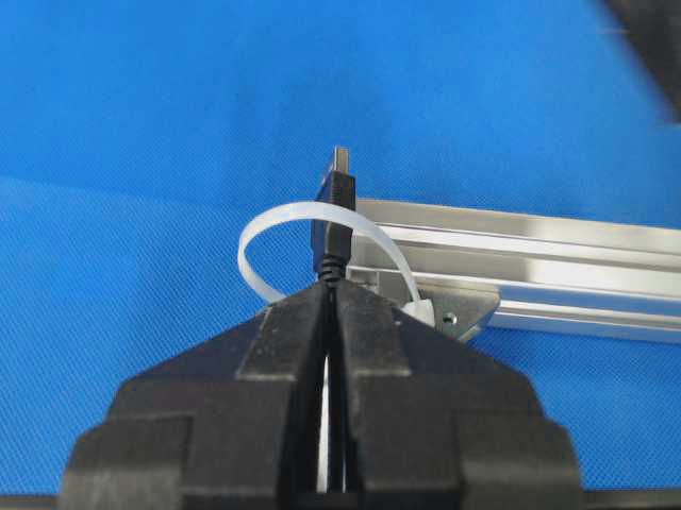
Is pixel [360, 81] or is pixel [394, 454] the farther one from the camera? Pixel [360, 81].
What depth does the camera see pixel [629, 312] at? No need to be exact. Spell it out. Twenty-three centimetres.
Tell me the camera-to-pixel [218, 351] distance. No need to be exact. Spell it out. Ten centimetres.
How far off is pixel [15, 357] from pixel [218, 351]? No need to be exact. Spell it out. Fourteen centimetres.
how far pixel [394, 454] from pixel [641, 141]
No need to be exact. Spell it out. Twenty-seven centimetres.
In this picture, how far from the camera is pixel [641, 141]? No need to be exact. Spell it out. Thirty centimetres.
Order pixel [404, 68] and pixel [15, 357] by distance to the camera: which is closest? Pixel [15, 357].
